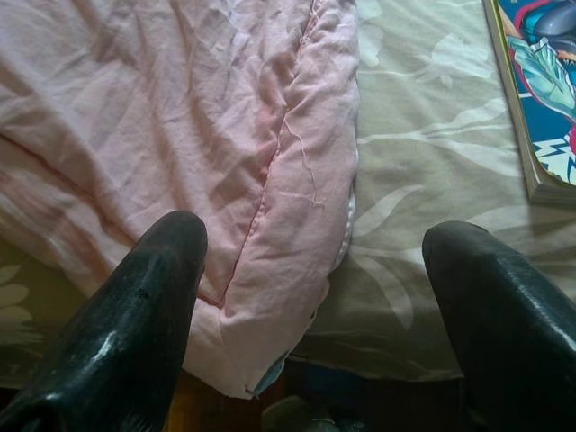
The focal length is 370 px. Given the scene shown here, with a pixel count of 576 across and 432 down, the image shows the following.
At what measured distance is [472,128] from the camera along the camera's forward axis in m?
0.237

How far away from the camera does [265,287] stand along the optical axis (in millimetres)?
188

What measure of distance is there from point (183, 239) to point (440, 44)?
0.863 feet

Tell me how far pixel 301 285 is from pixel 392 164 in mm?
98

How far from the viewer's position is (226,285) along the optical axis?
0.189 meters

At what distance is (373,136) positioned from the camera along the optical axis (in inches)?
9.21

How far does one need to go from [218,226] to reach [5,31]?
0.151 m

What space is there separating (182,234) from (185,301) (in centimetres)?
1.6

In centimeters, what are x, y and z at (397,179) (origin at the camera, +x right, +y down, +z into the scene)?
(6.7, -2.3, 22.6)

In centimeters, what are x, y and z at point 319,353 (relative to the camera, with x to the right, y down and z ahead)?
(2.0, 9.4, 25.0)

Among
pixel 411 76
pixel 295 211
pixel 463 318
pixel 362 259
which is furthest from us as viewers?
pixel 411 76

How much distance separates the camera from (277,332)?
0.194 metres

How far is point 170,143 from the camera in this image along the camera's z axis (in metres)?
0.202

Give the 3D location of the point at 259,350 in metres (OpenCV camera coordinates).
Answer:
(-0.016, 0.071, 0.194)

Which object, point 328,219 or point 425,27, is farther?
point 425,27

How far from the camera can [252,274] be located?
189 millimetres

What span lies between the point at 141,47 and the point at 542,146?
247 millimetres

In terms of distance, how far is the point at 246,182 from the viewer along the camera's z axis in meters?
0.198

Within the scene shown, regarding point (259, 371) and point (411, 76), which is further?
point (411, 76)

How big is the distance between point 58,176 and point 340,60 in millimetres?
169

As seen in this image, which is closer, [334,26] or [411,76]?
[334,26]

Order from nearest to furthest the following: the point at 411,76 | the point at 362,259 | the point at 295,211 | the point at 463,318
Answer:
the point at 463,318, the point at 295,211, the point at 362,259, the point at 411,76

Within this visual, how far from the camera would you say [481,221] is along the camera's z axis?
0.218 m
